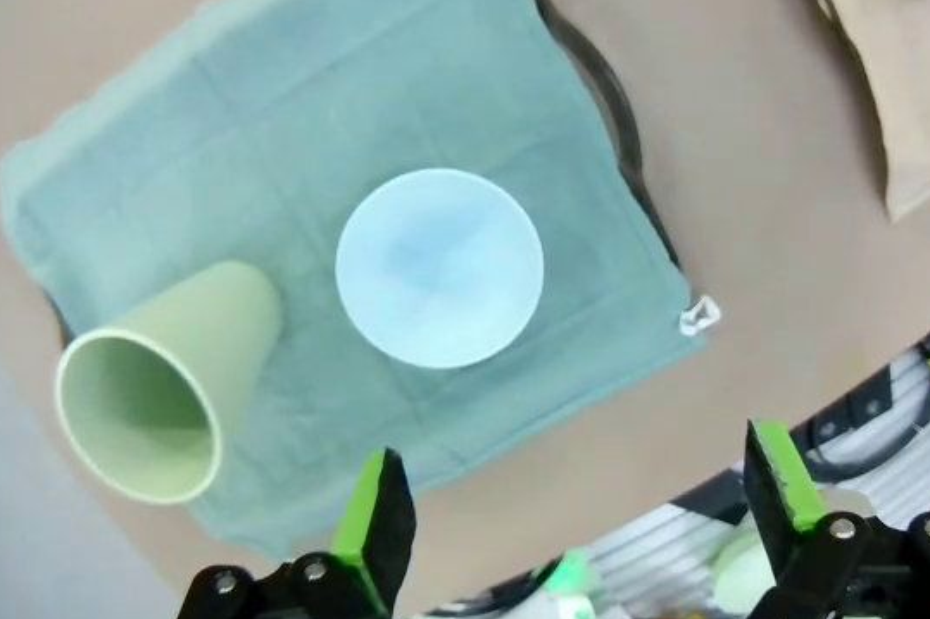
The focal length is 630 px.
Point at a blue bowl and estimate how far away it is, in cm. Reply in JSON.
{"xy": [440, 268], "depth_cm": 34.0}
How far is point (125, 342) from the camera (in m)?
0.276
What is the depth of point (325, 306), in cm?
38.5
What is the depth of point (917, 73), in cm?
40.5
